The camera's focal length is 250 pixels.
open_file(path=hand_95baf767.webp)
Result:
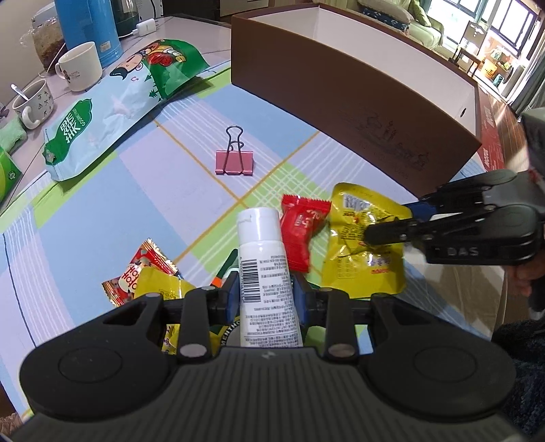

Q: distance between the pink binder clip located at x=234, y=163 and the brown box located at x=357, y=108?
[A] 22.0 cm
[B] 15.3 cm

[B]

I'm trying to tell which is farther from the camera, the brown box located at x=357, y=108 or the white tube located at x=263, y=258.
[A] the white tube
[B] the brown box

[B]

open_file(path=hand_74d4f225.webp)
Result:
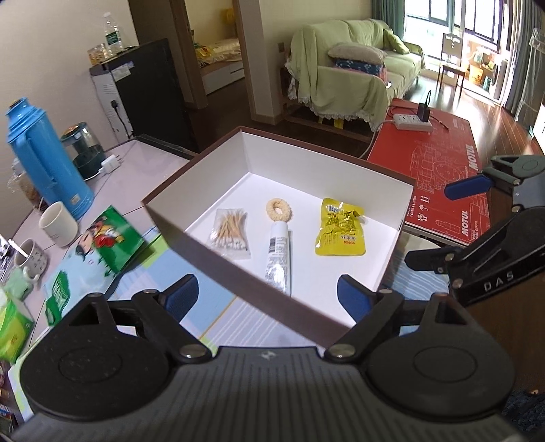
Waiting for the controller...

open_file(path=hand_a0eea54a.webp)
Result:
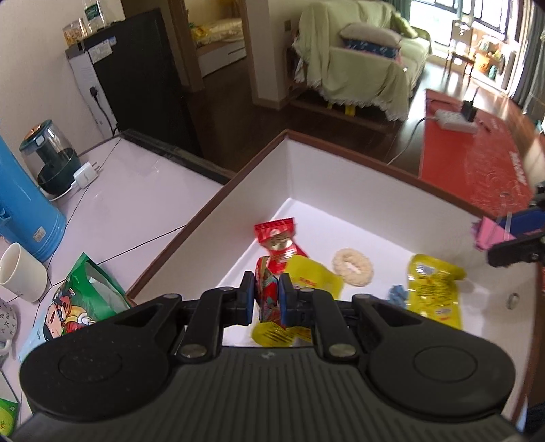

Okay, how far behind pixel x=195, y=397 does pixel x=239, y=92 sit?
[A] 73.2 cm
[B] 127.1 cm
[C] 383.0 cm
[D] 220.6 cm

[D]

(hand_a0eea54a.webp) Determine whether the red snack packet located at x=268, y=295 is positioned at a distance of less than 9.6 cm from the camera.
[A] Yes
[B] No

[B]

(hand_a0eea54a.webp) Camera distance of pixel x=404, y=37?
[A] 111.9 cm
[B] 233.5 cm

[B]

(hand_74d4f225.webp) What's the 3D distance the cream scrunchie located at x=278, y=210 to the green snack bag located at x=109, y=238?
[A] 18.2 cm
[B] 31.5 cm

[B]

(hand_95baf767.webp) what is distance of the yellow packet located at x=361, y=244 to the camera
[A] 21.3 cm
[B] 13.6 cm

[A]

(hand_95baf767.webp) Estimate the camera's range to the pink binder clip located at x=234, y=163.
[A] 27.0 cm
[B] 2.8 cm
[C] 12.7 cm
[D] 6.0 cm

[A]

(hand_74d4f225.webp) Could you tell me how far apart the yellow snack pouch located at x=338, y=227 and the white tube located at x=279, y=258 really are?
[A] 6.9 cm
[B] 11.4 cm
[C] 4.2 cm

[B]

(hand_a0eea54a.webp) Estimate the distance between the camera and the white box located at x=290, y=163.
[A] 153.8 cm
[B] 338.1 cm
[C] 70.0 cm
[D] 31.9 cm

[D]

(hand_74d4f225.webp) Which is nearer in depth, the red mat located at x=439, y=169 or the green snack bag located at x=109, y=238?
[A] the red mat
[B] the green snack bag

[B]

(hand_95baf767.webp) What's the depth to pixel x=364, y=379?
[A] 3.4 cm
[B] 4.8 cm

[B]

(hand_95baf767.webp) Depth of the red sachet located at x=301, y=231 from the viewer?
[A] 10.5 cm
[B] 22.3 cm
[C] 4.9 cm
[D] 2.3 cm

[B]

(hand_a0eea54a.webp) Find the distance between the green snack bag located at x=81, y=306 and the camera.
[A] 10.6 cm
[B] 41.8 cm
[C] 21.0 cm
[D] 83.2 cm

[C]

